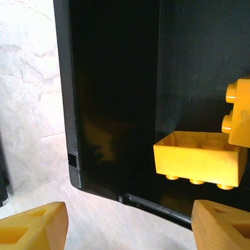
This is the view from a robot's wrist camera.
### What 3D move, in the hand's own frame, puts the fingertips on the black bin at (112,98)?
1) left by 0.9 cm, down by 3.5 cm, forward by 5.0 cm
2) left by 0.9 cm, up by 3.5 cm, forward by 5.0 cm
2)

